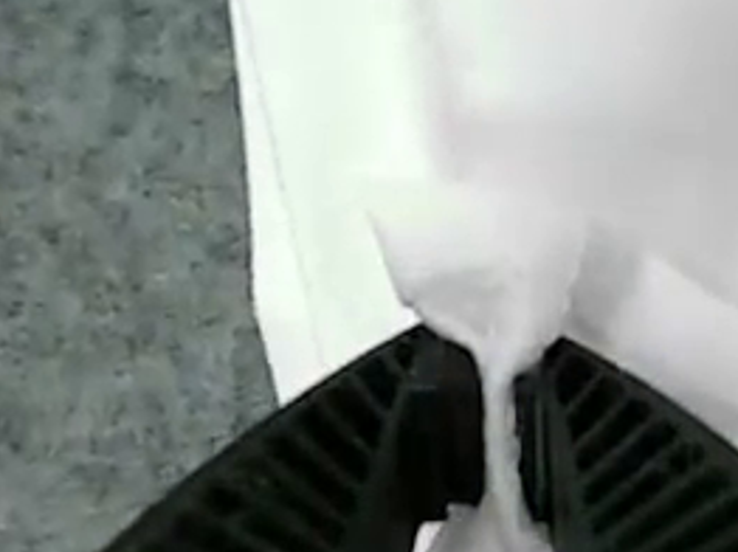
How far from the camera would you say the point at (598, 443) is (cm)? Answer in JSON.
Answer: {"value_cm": 10.9}
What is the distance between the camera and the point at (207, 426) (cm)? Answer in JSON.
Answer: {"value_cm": 15.5}
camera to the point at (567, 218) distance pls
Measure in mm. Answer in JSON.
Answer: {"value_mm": 134}
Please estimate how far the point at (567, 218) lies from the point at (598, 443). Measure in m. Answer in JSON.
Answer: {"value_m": 0.032}
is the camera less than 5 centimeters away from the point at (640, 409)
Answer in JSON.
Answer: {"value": false}
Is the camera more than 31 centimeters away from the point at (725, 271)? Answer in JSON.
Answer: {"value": false}
